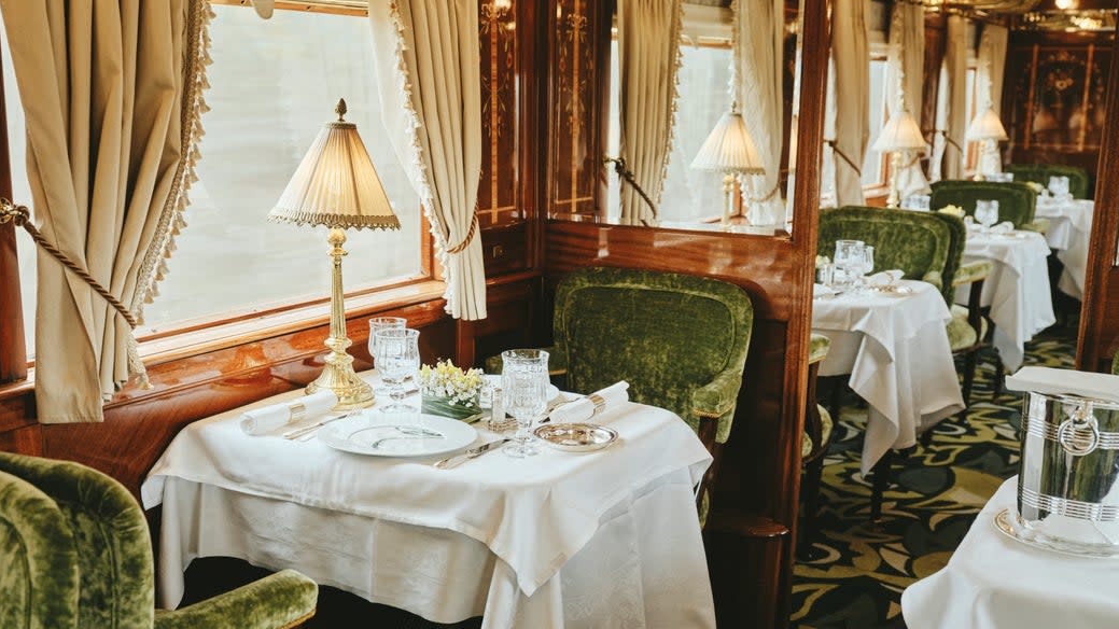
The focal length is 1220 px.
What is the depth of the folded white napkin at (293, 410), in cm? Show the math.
Edges: (240, 428), (336, 401)
Physical size ≈ 21.4 cm
Size in the image = √((336 - 240)² + (428 - 401)²) = 100 px
Depth = focal length × physical size / size in the image = 1220 × 21.4 / 100 = 261.1 cm
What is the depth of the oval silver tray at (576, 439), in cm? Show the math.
Edges: (534, 435), (618, 436)
Physical size ≈ 17.3 cm
Size in the image = √((618 - 534)² + (436 - 435)²) = 84 px
Depth = focal length × physical size / size in the image = 1220 × 17.3 / 84 = 251.3 cm
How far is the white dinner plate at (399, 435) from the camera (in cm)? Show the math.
Edges: (319, 433), (477, 440)
Physical size ≈ 32.4 cm
Size in the image = √((477 - 319)² + (440 - 433)²) = 158 px
Depth = focal length × physical size / size in the image = 1220 × 32.4 / 158 = 250.2 cm
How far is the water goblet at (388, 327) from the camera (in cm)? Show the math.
Edges: (403, 317), (369, 353)
Physical size ≈ 10.8 cm
Size in the image = √((403 - 369)² + (353 - 317)²) = 50 px
Depth = focal length × physical size / size in the image = 1220 × 10.8 / 50 = 263.5 cm
